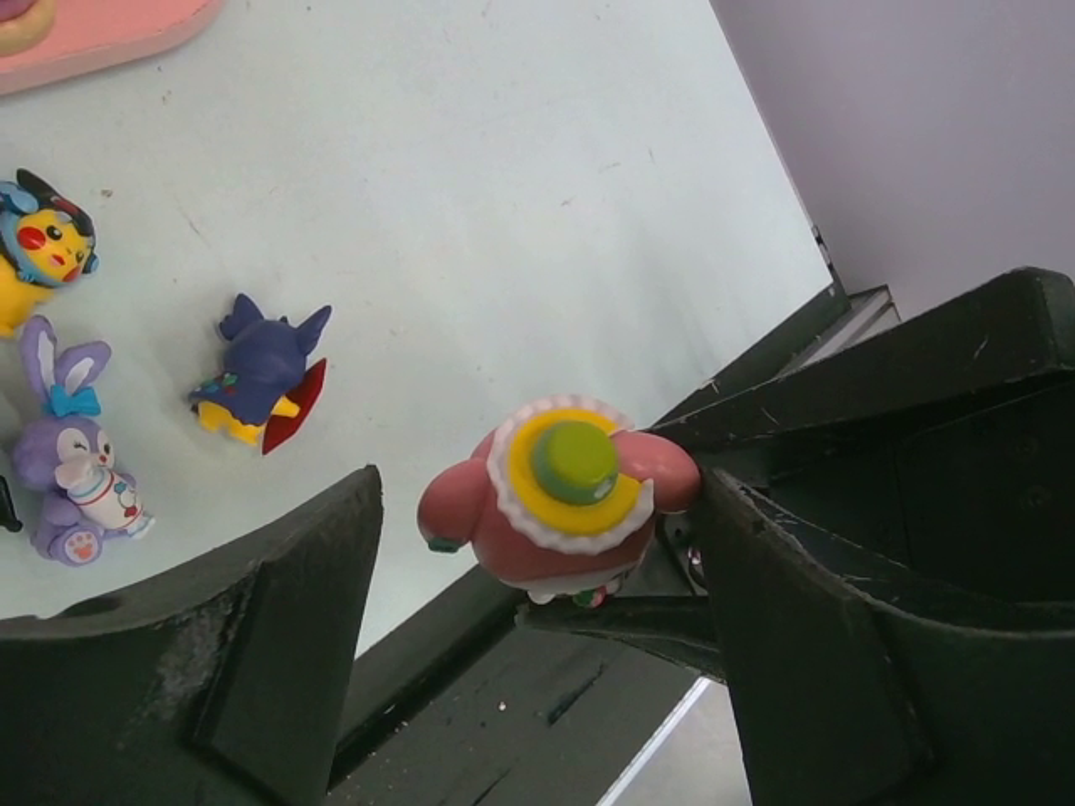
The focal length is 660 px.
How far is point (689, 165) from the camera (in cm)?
52.9
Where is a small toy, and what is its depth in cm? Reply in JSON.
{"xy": [558, 496], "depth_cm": 12.3}
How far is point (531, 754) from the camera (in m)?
0.36
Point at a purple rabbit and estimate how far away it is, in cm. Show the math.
Location: (64, 457)
Opposite edges: (39, 316), (98, 556)
Span in the image = sqrt((98 - 39)^2 + (556 - 316)^2) = 247 px
Physical span: about 9.4 cm
Distance from the camera = focal length * physical span / span in the image = 660 * 9.4 / 247 = 25.1 cm
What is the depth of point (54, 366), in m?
0.26
